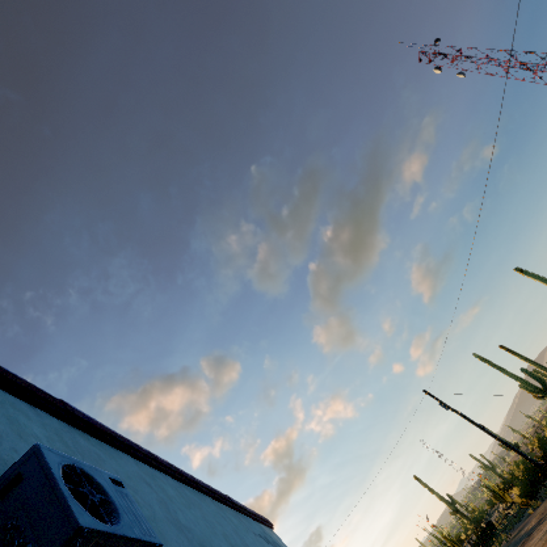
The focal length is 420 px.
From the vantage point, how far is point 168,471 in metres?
5.54

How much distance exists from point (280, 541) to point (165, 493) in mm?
6058

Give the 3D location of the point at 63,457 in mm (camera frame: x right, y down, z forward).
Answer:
(-1125, 987, 2043)

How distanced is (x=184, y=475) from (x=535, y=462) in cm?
2970

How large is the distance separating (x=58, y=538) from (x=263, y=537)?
757cm

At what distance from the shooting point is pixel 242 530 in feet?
22.1

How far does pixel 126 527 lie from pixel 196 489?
192 inches

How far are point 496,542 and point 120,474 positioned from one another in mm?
30400

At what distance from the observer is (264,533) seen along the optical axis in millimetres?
8429

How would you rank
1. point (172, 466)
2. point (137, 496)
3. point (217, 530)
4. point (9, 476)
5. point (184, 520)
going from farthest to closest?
point (172, 466) → point (217, 530) → point (184, 520) → point (137, 496) → point (9, 476)

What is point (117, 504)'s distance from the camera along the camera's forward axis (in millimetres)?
2124

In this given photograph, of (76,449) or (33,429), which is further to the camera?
(76,449)

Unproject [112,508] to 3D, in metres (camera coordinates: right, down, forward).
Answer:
(-0.88, 1.29, 2.09)

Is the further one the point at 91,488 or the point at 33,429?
the point at 33,429

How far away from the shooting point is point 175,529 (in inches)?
157

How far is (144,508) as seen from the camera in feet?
12.3

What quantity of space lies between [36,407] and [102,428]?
1.08 metres

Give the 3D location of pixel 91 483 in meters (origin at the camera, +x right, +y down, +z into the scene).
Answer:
(-1.02, 1.18, 2.14)

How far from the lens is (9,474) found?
6.06 ft

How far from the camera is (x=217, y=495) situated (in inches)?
279

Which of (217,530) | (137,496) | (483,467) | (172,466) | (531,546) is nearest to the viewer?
(137,496)

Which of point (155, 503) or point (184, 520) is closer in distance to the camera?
point (155, 503)

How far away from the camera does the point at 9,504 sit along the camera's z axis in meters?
1.75
